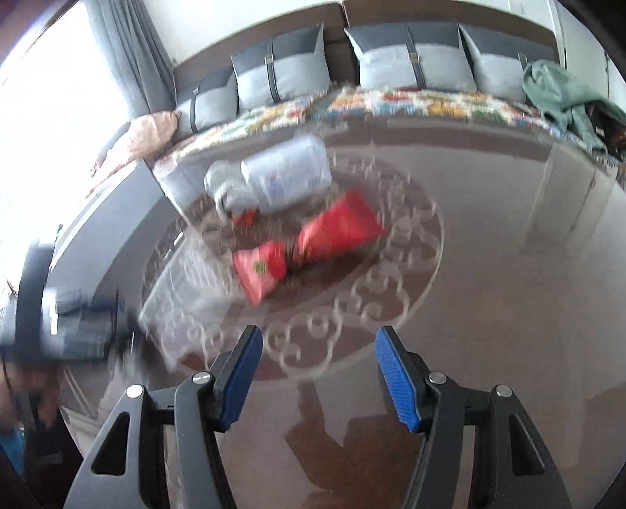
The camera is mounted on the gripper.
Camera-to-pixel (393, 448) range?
10.2 centimetres
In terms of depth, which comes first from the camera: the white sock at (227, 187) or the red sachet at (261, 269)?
The red sachet
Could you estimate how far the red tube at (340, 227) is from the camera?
17.6 centimetres
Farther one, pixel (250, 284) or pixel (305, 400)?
Pixel (250, 284)
